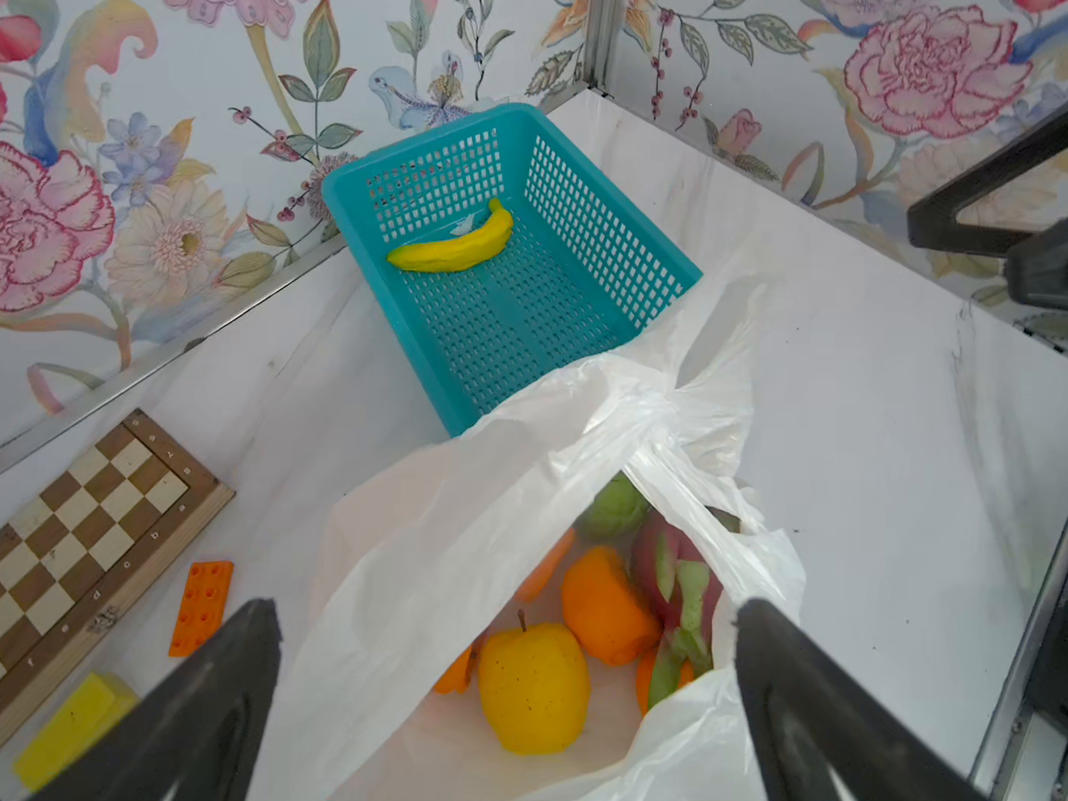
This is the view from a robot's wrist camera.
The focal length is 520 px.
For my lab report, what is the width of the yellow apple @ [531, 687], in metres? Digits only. 0.075
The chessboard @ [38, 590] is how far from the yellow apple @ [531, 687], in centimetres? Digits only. 38.4
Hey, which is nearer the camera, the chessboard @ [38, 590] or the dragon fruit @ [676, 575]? dragon fruit
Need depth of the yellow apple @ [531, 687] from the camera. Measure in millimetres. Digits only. 330
